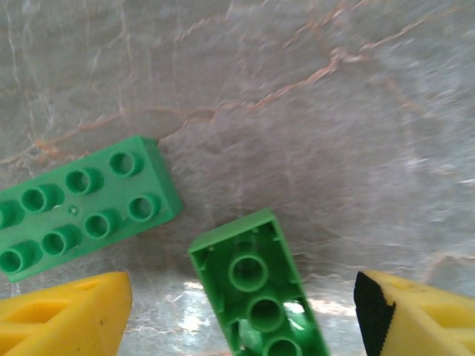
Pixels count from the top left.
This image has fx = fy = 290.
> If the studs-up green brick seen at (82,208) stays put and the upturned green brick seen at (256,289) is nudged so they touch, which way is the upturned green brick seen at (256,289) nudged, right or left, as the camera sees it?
left
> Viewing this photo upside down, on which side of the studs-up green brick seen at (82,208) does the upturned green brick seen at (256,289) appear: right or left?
left
